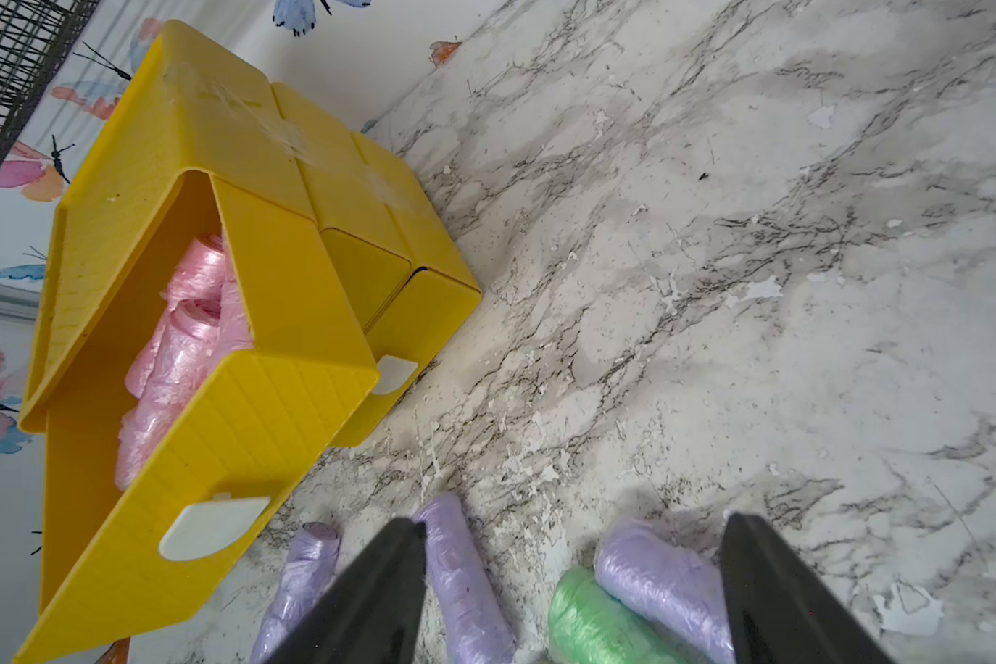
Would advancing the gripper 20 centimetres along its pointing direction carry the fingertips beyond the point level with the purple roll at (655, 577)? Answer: Yes
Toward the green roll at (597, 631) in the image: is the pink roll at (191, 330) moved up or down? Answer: down
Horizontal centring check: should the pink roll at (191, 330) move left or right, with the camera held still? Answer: right
